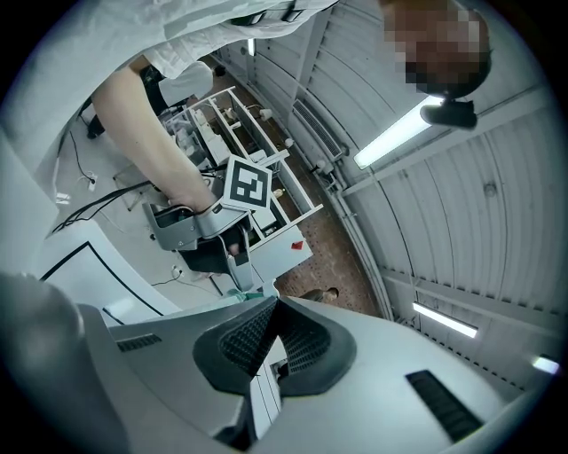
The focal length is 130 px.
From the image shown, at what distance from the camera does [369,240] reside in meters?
2.60

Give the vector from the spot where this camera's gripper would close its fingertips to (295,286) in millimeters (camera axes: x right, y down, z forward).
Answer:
(325, 1039, 2434)

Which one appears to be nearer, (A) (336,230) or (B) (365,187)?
(B) (365,187)

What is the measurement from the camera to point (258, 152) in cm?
187.8

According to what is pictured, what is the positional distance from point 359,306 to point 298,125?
404.8 centimetres

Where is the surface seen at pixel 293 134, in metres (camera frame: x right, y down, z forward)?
(0.288, -1.967, 2.349)

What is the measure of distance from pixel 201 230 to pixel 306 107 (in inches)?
102.19

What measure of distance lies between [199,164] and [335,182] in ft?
7.16

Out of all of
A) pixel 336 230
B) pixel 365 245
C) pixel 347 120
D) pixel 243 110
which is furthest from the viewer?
pixel 336 230

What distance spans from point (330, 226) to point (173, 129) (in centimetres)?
346.9

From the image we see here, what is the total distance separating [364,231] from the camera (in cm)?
263.7

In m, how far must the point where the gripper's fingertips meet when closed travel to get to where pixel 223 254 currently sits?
0.10

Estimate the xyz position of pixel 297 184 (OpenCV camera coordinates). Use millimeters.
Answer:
(272, -685, 1884)

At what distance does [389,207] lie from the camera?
66.71 inches

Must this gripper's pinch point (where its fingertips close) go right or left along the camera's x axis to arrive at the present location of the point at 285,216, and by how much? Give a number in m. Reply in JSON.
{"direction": "right", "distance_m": 0.094}

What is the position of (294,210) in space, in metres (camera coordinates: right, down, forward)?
(0.289, -0.405, 2.527)

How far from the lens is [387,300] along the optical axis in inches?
89.17

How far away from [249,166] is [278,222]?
1962mm

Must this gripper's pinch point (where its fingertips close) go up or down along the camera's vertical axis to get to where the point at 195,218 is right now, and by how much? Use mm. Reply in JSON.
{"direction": "up", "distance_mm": 68}

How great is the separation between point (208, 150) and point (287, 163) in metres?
1.49

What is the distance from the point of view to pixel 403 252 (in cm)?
182.8

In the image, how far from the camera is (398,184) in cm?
140.2

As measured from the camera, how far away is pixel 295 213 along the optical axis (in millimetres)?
2527

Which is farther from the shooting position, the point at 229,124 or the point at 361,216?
the point at 361,216

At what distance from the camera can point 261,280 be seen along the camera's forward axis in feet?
6.10

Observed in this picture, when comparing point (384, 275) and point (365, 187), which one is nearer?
point (365, 187)

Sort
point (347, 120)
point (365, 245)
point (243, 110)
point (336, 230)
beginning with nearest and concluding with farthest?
point (347, 120), point (243, 110), point (365, 245), point (336, 230)
